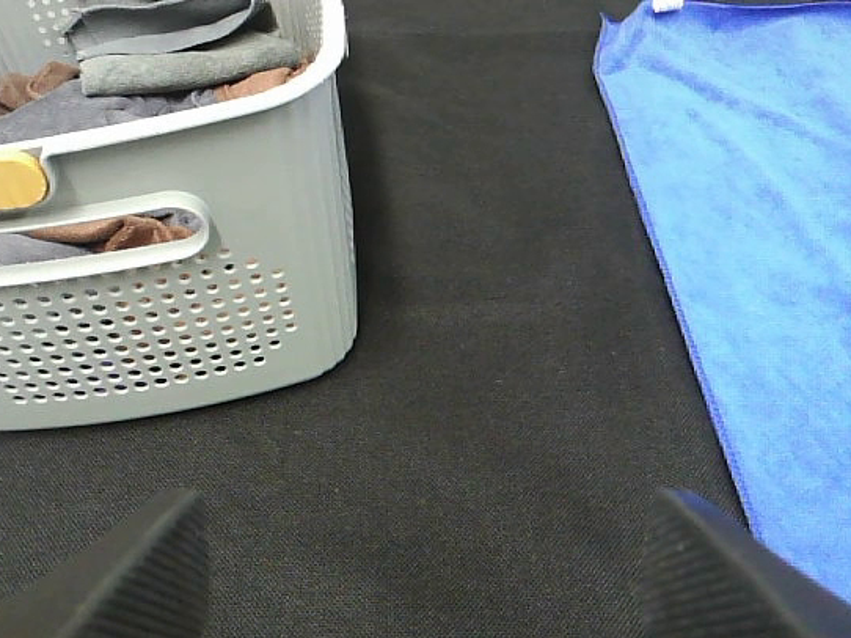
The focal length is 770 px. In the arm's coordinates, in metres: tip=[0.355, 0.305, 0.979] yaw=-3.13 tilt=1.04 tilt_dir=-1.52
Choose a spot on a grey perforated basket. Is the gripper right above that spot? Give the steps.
Grey perforated basket: pixel (165, 299)
Spot straight below the gripper: below the picture
Offset right in the picture ≈ -0.129 m
Offset up in the picture ≈ 0.193 m
Picture right, in the arm's axes = (cos(yaw), sin(yaw)) = (cos(-3.13), sin(-3.13)) = (-1.000, -0.012)
Picture up, in the arm's axes = (-sin(yaw), cos(yaw)) = (0.012, -1.000)
Move = offset right * picture right + offset up * picture up = -0.129 * (-1.000, -0.012) + 0.193 * (0.012, -1.000) = (0.131, -0.191) m
Target = tip + move = (0.355, 0.305) + (0.131, -0.191) = (0.486, 0.114) m
Distance to move = sqrt(0.131^2 + (-0.191)^2) = 0.232 m
Lined up (within 0.02 m)? 0.232 >= 0.02, so no
